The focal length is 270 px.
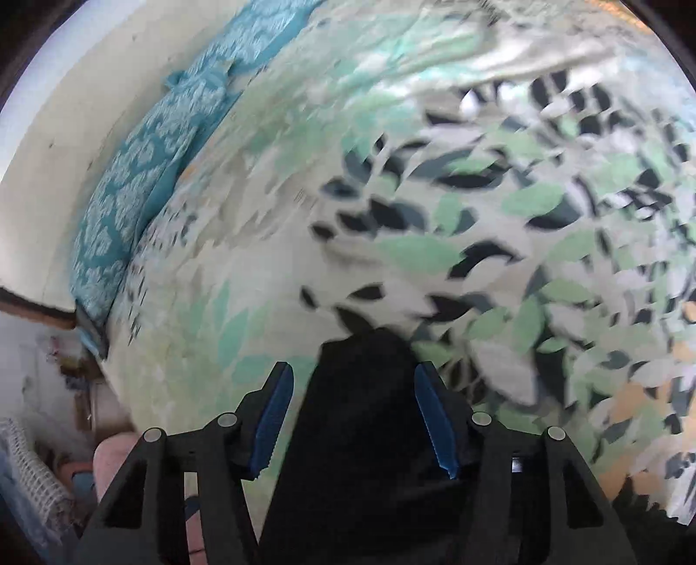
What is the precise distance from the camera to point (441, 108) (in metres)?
0.20

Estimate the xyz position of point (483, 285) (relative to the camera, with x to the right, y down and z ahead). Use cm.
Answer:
(8.4, -0.9, 15.6)

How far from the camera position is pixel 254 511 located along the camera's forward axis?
0.17m

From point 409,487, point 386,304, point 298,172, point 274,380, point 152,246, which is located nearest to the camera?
point 274,380

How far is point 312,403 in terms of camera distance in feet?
0.55

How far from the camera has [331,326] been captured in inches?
7.59

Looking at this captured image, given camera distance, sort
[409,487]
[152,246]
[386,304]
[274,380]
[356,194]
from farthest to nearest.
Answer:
1. [152,246]
2. [356,194]
3. [386,304]
4. [409,487]
5. [274,380]

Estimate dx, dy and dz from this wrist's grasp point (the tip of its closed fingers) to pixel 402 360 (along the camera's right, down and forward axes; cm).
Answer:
(2.9, 0.1, 2.9)

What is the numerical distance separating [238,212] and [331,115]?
0.530ft

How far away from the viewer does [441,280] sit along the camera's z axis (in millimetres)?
169

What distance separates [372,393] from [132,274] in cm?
56.2

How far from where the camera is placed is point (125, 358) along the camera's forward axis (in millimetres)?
356

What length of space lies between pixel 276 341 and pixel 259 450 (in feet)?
0.48

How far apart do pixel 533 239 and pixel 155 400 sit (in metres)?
0.46

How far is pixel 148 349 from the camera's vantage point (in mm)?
320

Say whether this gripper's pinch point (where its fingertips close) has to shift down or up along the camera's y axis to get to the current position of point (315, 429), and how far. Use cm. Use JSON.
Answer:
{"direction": "down", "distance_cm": 4.9}

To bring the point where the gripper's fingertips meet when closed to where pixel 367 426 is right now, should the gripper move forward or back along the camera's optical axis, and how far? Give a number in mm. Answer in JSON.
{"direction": "forward", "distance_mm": 21}

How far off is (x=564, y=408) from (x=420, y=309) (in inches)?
4.53

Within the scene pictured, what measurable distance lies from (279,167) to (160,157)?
0.39 m

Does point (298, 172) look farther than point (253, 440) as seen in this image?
Yes

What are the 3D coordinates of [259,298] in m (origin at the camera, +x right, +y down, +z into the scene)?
(-0.084, -0.001, 0.233)

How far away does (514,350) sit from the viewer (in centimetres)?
13.6

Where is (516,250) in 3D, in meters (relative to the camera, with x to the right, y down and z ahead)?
(0.109, -0.032, 0.152)

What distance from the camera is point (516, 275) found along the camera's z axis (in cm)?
14.8

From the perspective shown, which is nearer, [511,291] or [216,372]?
[511,291]

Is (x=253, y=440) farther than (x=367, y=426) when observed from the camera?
No

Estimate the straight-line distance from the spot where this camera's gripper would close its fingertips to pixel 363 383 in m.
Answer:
0.04
